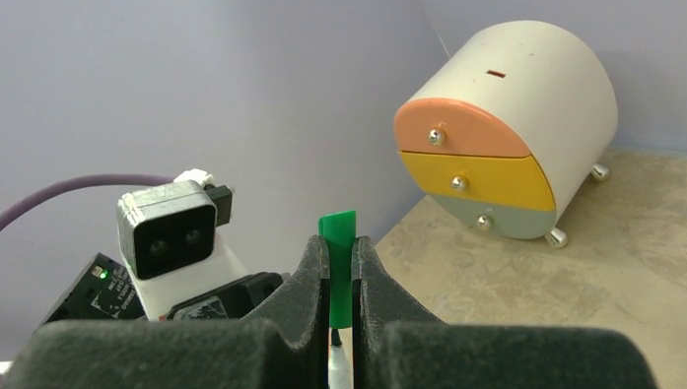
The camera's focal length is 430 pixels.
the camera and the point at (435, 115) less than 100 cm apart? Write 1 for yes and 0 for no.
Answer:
1
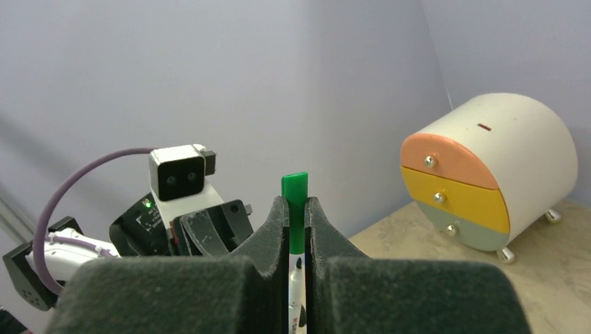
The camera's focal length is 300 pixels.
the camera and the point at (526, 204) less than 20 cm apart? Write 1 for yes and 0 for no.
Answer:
0
